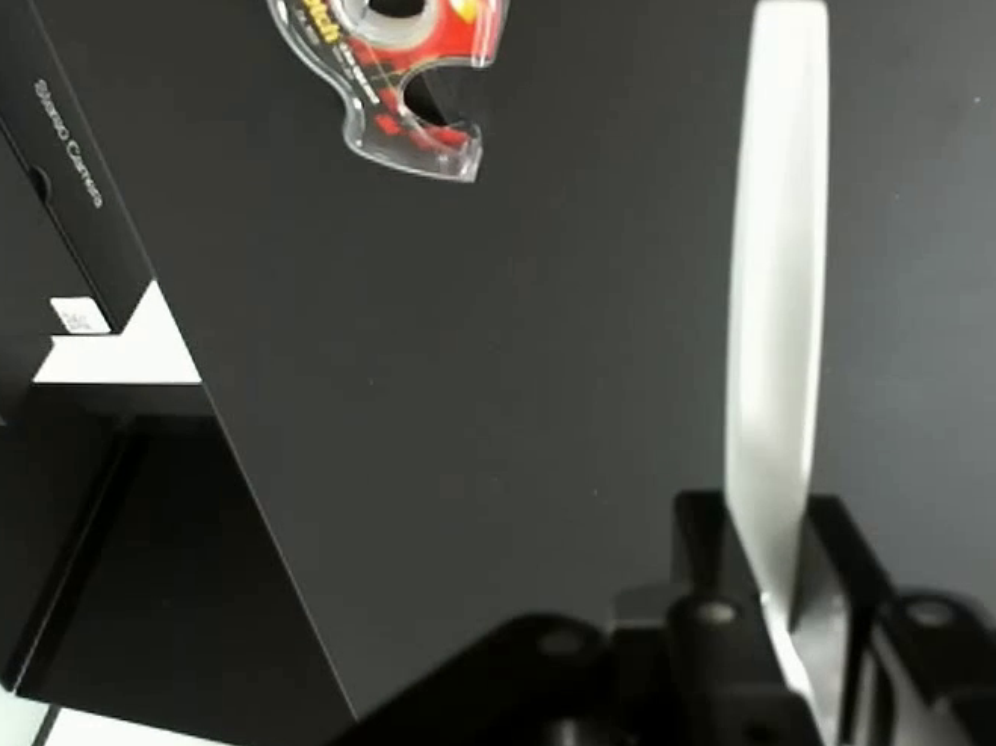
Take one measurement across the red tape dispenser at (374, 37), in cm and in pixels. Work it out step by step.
Physical size ≈ 6.0 cm
Edge pixels: (284, 37), (499, 37)
Apparent size = 499 − 284 = 215 px
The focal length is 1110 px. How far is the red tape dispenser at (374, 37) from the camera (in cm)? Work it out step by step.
Distance = focal length × physical size / apparent size = 1110 × 6.0 / 215 = 31.0 cm
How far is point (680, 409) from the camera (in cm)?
43.6
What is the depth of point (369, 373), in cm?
43.9
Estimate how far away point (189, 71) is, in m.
0.342
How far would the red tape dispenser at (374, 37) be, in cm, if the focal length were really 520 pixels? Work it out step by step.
Distance = focal length × physical size / apparent size = 520 × 6.0 / 215 = 14.5 cm
